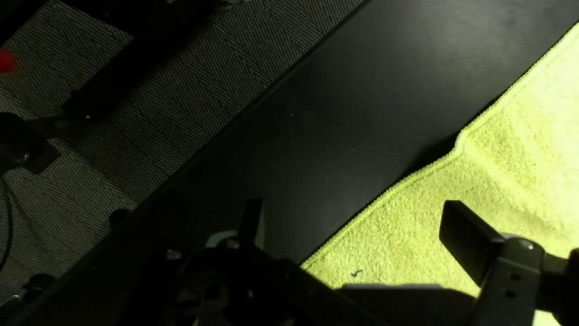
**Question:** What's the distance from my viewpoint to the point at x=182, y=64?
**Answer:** Approx. 88.2 cm

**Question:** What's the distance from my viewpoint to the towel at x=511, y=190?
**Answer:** Approx. 24.8 cm

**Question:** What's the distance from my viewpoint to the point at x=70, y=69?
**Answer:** Approx. 85.5 cm

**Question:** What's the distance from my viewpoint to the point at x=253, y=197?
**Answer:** Approx. 22.0 cm

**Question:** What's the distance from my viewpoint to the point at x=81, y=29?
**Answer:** Approx. 83.8 cm

